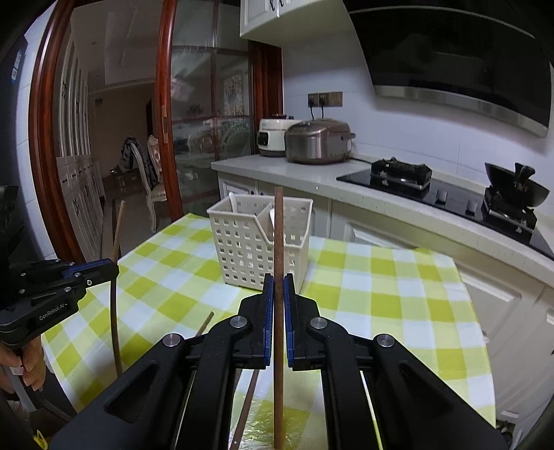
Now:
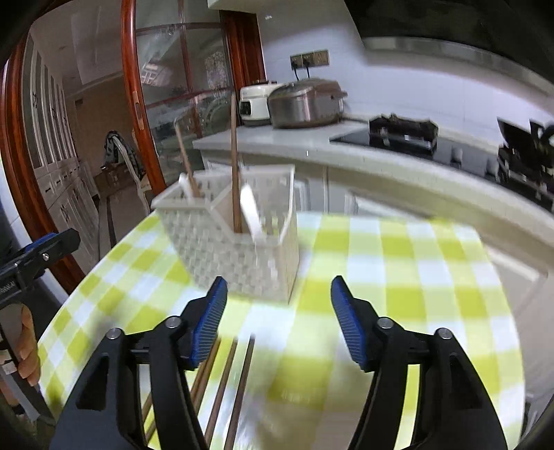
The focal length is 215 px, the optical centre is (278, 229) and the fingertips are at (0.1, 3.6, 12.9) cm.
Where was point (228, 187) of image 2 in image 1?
[267, 206]
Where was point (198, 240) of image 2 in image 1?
[238, 245]
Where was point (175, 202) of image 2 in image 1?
[227, 213]
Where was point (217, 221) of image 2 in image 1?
[259, 230]
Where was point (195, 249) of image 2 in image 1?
[233, 251]
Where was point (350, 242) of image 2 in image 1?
[346, 261]
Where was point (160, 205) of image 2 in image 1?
[214, 213]
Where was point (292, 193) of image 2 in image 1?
[309, 218]
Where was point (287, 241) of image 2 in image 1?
[302, 253]
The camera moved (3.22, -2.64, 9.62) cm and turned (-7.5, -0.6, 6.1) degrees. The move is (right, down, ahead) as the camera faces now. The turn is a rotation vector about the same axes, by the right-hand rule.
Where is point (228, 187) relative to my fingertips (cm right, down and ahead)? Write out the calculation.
Match in image 1: (267, 206)
Lens distortion: too large to triangulate
Estimated depth ≈ 23.9 cm
Right of the camera ≈ -5.8 cm
Down from the camera ≈ -4.8 cm
From the fingertips = (right, down, depth) − fingertips = (-5.8, -4.8, 23.9) − (0.1, 3.6, 12.9) = (-5.9, -8.4, 11.0) cm
Is that point where the fingertips would close? no
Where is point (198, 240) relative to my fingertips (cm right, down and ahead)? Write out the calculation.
Match in image 1: (238, 245)
Lens distortion: too large to triangulate
Estimated depth ≈ 22.6 cm
Right of the camera ≈ -8.9 cm
Down from the camera ≈ 1.3 cm
From the fingertips = (right, down, depth) − fingertips = (-8.9, 1.3, 22.6) − (0.1, 3.6, 12.9) = (-9.0, -2.3, 9.7) cm
Is that point where the fingertips would close? no
